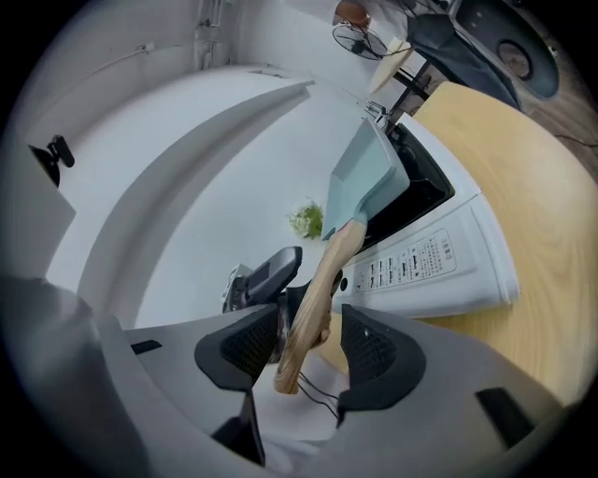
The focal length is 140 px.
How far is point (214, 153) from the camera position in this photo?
1.921 ft

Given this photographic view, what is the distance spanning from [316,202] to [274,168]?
0.896 ft

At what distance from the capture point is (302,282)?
0.477 meters

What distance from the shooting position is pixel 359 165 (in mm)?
256

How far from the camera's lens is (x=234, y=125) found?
675 mm

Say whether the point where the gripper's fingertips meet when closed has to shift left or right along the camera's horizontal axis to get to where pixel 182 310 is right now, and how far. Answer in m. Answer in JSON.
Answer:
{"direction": "left", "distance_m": 0.365}

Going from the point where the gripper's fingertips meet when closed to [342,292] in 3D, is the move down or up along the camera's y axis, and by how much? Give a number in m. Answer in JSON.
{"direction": "down", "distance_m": 0.037}

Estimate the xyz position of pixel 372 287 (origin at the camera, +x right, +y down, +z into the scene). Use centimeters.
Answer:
(8.4, 6.0, 15.7)

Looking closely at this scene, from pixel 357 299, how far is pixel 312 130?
3.901 feet

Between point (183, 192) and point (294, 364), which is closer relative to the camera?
point (294, 364)

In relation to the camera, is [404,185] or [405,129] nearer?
[404,185]

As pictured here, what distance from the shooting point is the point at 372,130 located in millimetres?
205

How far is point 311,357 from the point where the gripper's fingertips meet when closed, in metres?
0.447

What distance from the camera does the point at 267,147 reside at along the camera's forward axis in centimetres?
70.7

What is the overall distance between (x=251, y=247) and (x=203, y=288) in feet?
0.680

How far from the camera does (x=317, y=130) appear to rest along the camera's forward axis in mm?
954

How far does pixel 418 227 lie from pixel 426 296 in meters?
0.068

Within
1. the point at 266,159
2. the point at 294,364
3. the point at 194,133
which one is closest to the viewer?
the point at 294,364

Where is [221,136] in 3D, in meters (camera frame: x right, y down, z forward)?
(-0.457, -0.567, 0.625)

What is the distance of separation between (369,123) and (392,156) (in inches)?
5.84

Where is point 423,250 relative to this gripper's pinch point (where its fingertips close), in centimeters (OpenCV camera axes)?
(11.8, -4.1, 0.0)

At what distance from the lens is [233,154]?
0.617 m

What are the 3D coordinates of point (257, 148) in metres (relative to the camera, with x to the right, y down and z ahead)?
(-0.254, -0.491, 0.682)

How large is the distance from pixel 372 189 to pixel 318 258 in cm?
41.9

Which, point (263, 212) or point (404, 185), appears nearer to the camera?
point (404, 185)

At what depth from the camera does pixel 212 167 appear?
552 mm

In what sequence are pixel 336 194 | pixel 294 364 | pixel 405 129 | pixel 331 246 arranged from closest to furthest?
pixel 294 364
pixel 331 246
pixel 405 129
pixel 336 194
